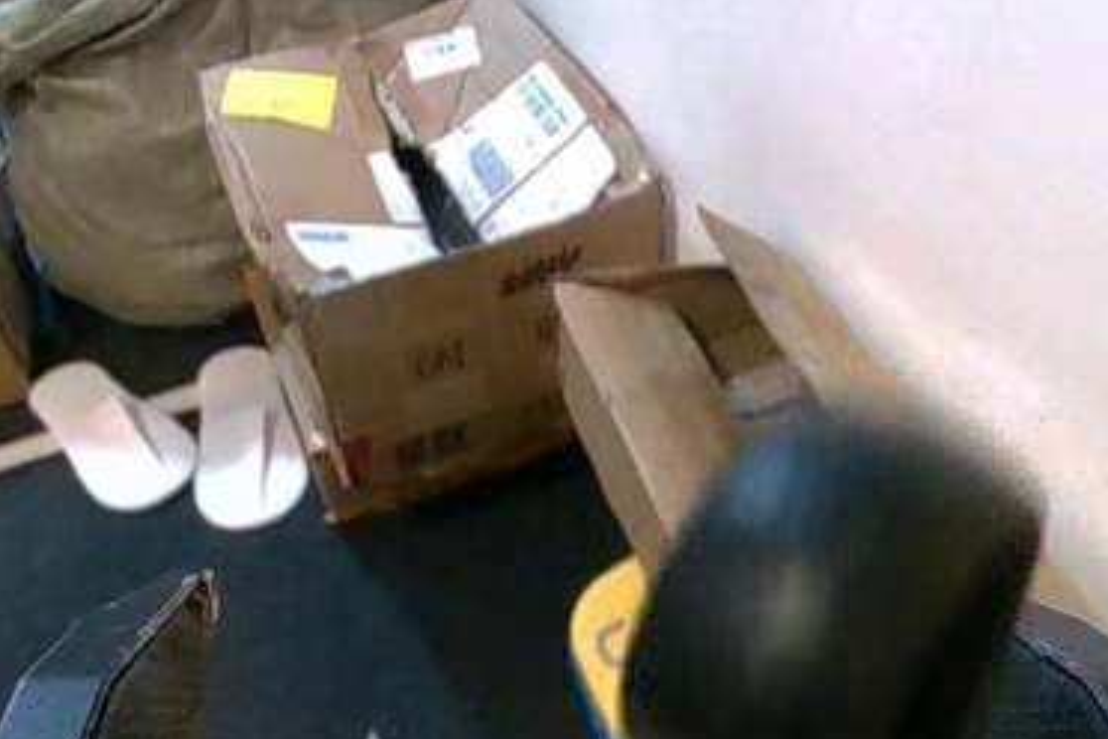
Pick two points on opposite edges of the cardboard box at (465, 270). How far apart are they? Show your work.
Real span ~ 39.6 cm
Opposite edges: (392, 24), (522, 458)
Span in the image = sqrt((522 - 392)**2 + (458 - 24)**2) = 453 px
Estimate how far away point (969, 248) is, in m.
0.567
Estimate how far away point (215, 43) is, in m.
1.060
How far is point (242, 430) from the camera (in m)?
1.141
